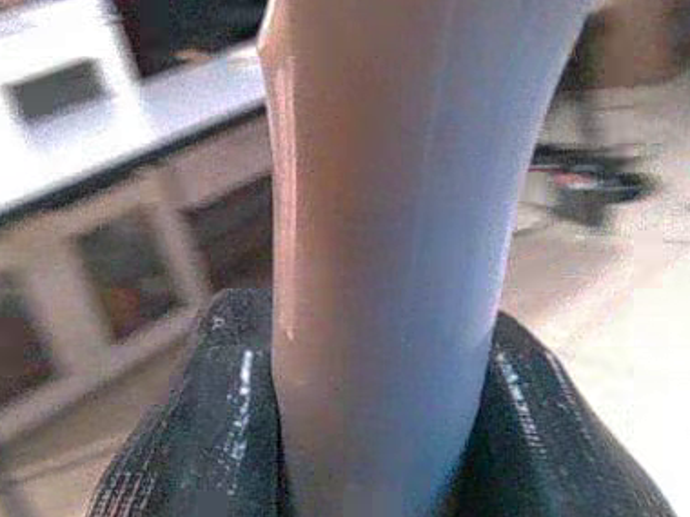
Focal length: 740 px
- depth of pixel [167, 142]
- 95.1 cm.
- What distance is pixel [351, 249] from the camera at?
- 5.7 cm.
- At what distance from the camera does pixel [264, 358] appear?
- 6.4 cm.
- From where this photo was taken, how far away is pixel [335, 396]?
- 6.2 cm.
- What is the distance between the camera and pixel [373, 416]?
- 6.2 cm.
- Estimate the true distance between pixel [373, 416] and pixel [335, 396].
- 0.4 cm.
- Estimate the distance between the camera and pixel [471, 516].
- 6.9 cm.
- How far is pixel [367, 225] from me, looking through this camera?
- 5.6 cm.
